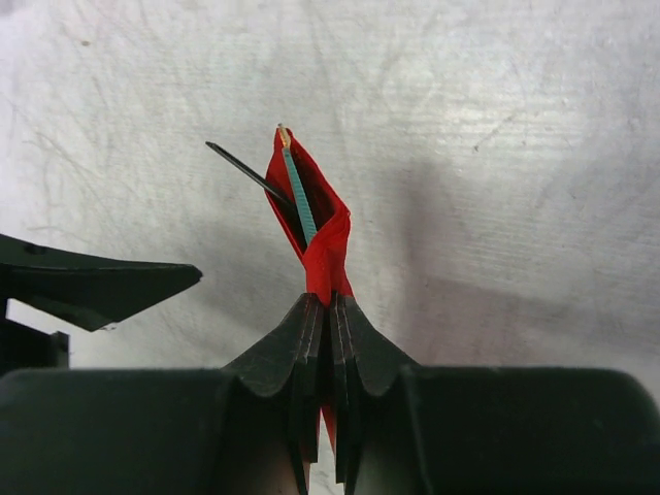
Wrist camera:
Let me know how far beyond the spot at (330, 480) the spot at (89, 110) sits along the viewing direction. Use mm.

Roughly 78 mm.

What depth would a depth sensor at the camera report for the red paper at (325, 242) in mm?

Roughly 131 mm.

How distant is the red paper at (325, 242) from the spot at (302, 253) in mm?

Roughly 16 mm.

Which is farther out, the spot at (160, 372) or the spot at (253, 134)?

The spot at (253, 134).

From the camera, how far is the spot at (302, 253) in mm?

Roughly 144 mm.

Tell me how much more distant the spot at (518, 180) is than the spot at (262, 366). Use mm.

Roughly 94 mm.

